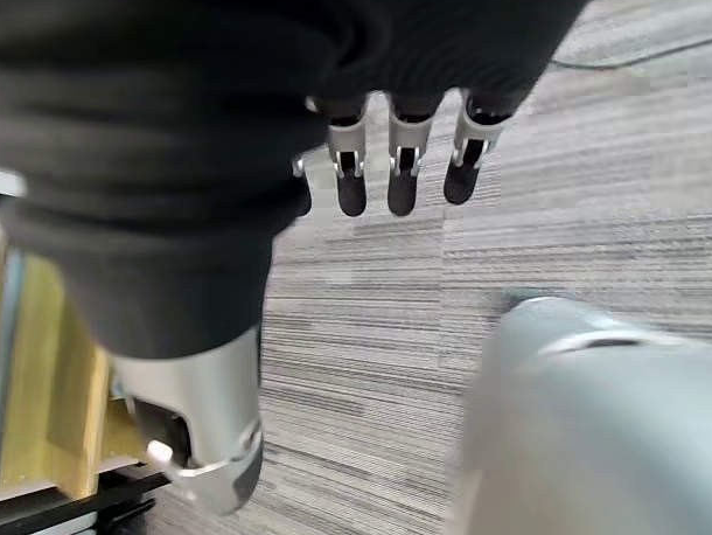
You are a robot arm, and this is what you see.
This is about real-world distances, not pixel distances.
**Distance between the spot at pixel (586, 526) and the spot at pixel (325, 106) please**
About 15.9 cm apart.

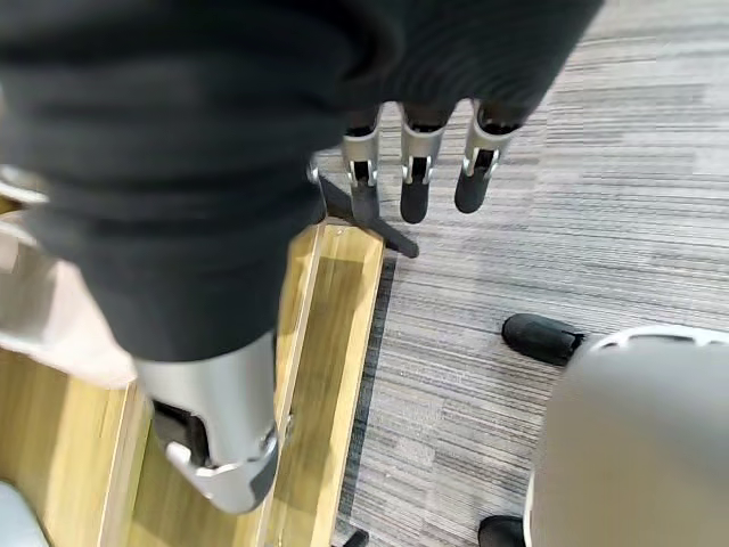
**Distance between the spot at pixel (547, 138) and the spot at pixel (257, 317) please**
About 68.4 cm apart.

